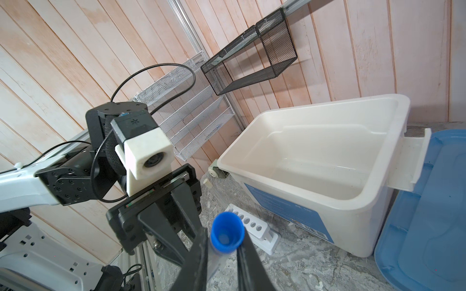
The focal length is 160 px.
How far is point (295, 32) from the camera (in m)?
0.484
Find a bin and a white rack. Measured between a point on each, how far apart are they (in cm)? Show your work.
Bin: at (319, 161), depth ≈ 45.9 cm
White rack: at (183, 117), depth ≈ 77.5 cm
Gap in the image plane ≈ 48.6 cm
Depth gap = 77.5 - 45.9 = 31.6 cm
Total distance = sqrt(gap in the image plane^2 + depth gap^2) = sqrt(48.6^2 + 31.6^2) = 58.0 cm
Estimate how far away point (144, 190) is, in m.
0.177
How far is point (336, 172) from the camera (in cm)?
41.5
